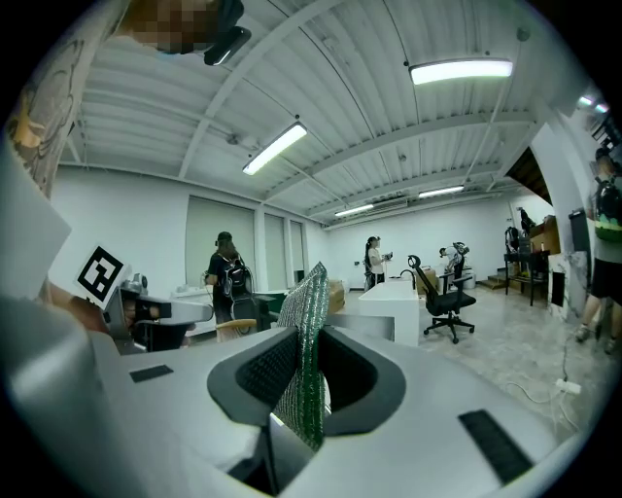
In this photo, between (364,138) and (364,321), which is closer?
(364,321)

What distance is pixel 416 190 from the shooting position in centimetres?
345.2

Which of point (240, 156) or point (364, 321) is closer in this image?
point (364, 321)

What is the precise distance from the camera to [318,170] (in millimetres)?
2472

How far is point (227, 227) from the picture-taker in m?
2.910

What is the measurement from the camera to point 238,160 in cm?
208.7

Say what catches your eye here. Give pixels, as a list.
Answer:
- white ribbed ceiling (389, 118)

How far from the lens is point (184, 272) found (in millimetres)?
2008

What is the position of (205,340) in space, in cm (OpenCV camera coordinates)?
(-149.2, 122.7, 162.0)

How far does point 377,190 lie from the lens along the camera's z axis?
350.9 cm

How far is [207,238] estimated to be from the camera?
253.6 centimetres

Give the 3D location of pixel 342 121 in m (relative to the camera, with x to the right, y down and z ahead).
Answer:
(0.429, -1.833, 1.595)

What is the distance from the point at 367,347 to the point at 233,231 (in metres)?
3.467

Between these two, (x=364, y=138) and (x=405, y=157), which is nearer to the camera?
(x=364, y=138)

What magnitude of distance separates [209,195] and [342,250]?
4290mm

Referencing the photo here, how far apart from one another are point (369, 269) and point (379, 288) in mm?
619

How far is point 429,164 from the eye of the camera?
7.905 ft

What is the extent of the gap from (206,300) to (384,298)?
7.885 ft
